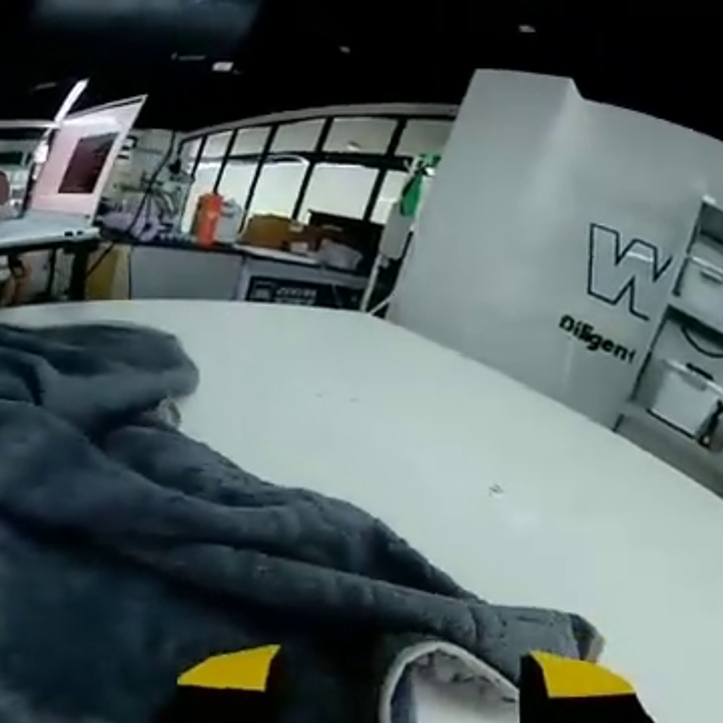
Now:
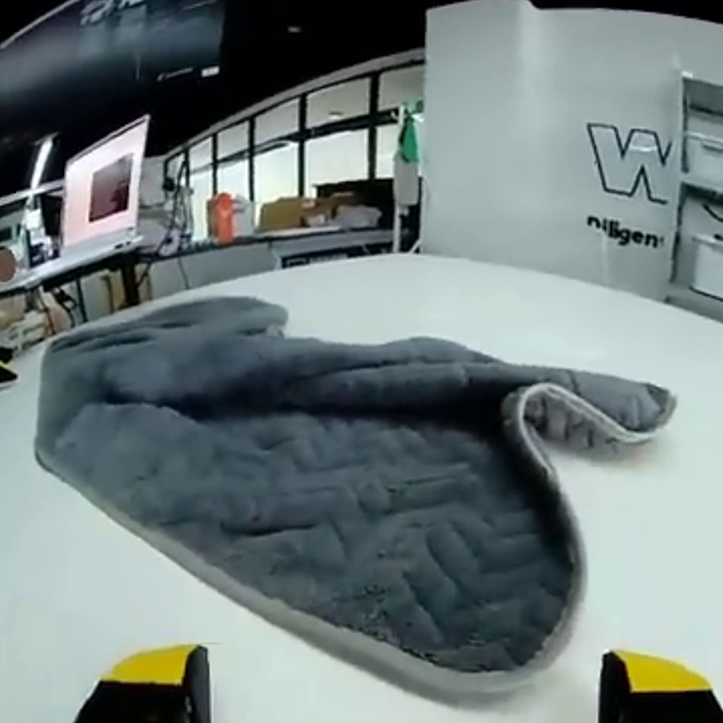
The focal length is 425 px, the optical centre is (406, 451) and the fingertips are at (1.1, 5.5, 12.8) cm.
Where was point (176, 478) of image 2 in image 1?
out of view
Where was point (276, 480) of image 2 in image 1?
[96, 690]
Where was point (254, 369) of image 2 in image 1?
[101, 507]
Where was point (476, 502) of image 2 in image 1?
out of view
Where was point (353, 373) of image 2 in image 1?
[212, 550]
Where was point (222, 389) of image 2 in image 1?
[63, 521]
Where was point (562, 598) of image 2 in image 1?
out of view
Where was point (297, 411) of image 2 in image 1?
[144, 573]
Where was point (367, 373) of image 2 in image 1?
[227, 555]
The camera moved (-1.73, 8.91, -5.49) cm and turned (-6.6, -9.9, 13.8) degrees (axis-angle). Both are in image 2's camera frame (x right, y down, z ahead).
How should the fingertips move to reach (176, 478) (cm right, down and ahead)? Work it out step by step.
Match in image 1: out of view, so can't triangulate
Depth by eye ≈ 19.1 cm
Right of the camera ≈ -11.6 cm
Down from the camera ≈ 1.3 cm
From the fingertips = (right, down, depth) - fingertips = (-11.6, 1.3, 19.1) - (1.1, 5.5, 12.8) = (-12.7, -4.2, 6.3) cm
Between the fingers? no
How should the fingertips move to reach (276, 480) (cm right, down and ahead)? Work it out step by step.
Match in image 1: (96, 690)
Lens distortion: too large to triangulate
Depth by eye ≈ 19.8 cm
Right of the camera ≈ -6.3 cm
Down from the camera ≈ 1.4 cm
From the fingertips = (right, down, depth) - fingertips = (-6.3, 1.4, 19.8) - (1.1, 5.5, 12.8) = (-7.4, -4.1, 7.0) cm
Between the fingers? no
